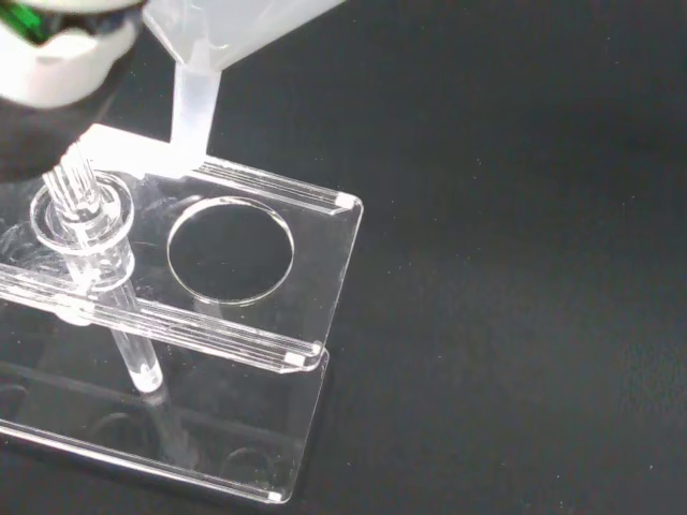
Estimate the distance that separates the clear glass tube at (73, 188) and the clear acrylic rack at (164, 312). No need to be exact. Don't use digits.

fifty-four millimetres

